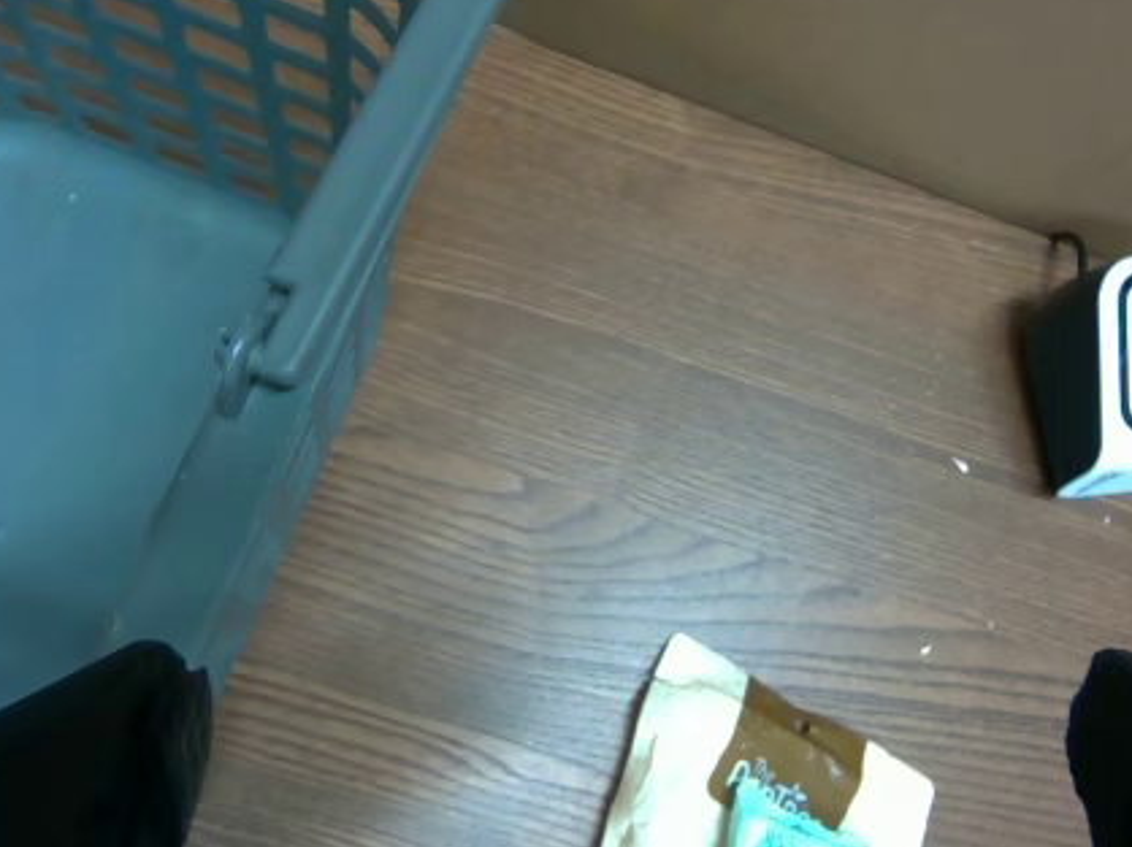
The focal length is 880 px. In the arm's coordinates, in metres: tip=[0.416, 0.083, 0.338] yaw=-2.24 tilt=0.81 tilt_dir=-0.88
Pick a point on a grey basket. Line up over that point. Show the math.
Grey basket: at (101, 96)
Spot straight below the gripper: (458, 685)
Offset right in the picture ≈ -0.176 m
Offset up in the picture ≈ 0.247 m
Picture right, in the arm's axes = (cos(yaw), sin(yaw)) = (cos(-2.24), sin(-2.24)) = (-0.620, -0.784)
Picture up, in the arm's axes = (-sin(yaw), cos(yaw)) = (0.784, -0.620)
Move = offset right × picture right + offset up × picture up = -0.176 × (-0.620, -0.784) + 0.247 × (0.784, -0.620) = (0.303, -0.015) m
Target = tip + move = (0.416, 0.083) + (0.303, -0.015) = (0.719, 0.068) m
Length of the move = √(0.303² + (-0.015)²) = 0.303 m
Lined up to begin with (within 0.02 m)? 0.303 ≥ 0.02, so no
